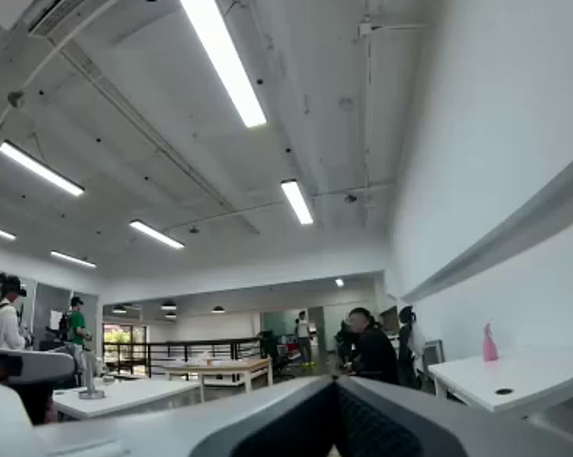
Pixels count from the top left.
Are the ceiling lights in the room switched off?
No, they are on.

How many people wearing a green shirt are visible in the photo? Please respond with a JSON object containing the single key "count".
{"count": 1}

Tell me the distance between the camera and point column 209, row 153. Use a full sentence.
The distance between the lens and point column 209, row 153 is 3.26 metres.

What's the distance to the pink bottle at column 489, row 342 from the camera position? Use a full sentence.
The pink bottle at column 489, row 342 appears at a camera distance of 0.82 metres.

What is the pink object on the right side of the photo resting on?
A white table

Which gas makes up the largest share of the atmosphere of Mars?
Carbon dioxide

